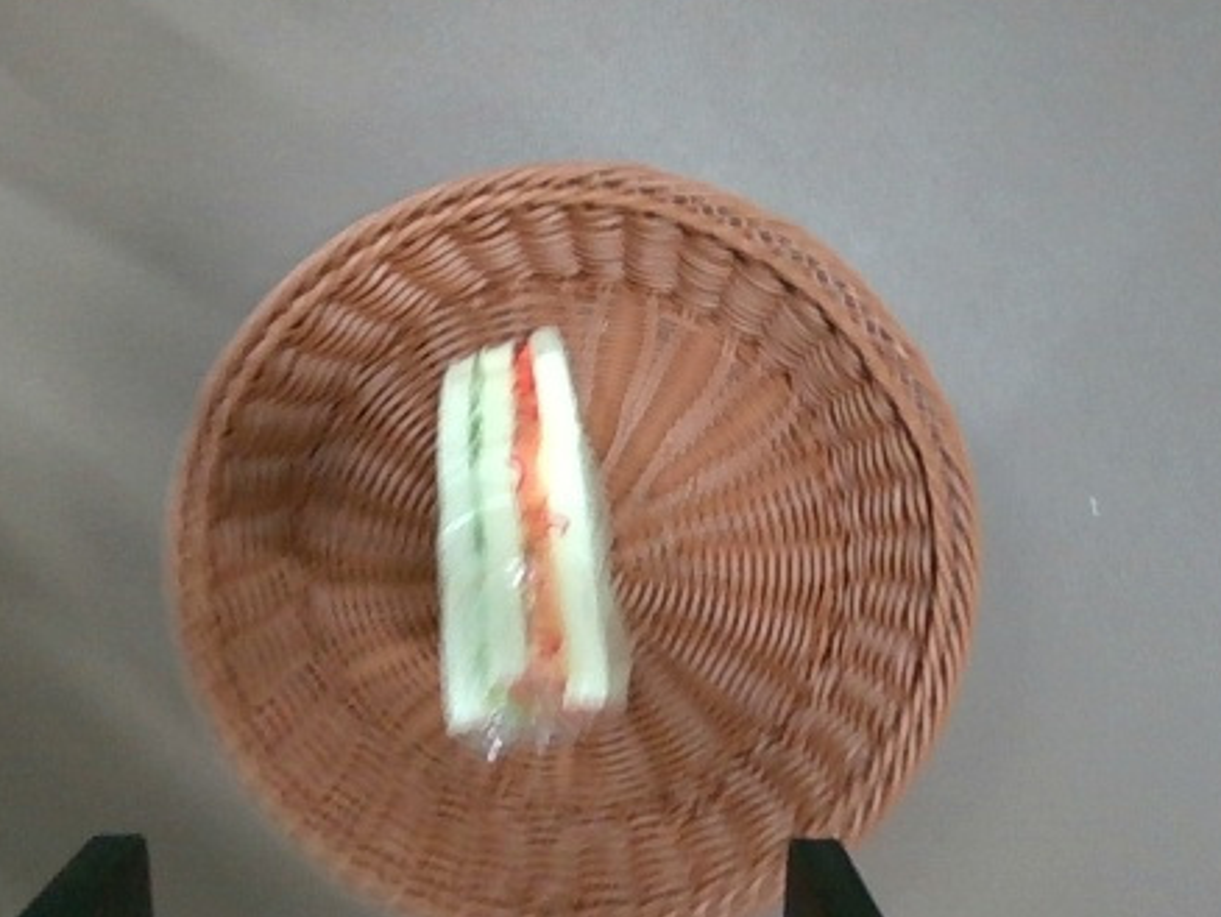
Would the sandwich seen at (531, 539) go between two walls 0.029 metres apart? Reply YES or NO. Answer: NO
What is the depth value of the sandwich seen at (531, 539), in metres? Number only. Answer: 0.355
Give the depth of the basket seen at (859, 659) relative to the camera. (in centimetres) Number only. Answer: 41.6
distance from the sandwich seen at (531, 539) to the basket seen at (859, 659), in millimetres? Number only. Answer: 148
